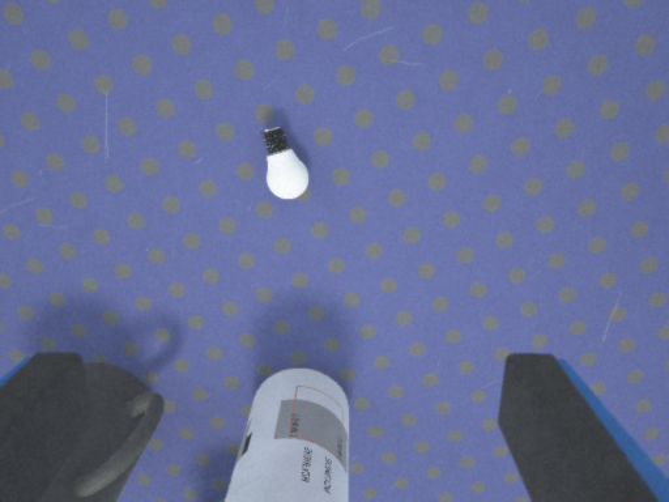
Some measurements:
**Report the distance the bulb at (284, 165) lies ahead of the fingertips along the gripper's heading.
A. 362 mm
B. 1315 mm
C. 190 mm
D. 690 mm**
C

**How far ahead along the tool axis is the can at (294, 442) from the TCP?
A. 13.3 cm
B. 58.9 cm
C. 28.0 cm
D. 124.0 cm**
A

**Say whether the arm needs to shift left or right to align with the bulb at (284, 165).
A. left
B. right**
A

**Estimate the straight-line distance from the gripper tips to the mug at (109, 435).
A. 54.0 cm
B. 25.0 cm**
B

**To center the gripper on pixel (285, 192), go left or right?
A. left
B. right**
A

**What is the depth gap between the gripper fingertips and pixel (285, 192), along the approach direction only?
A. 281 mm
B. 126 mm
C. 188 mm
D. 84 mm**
C

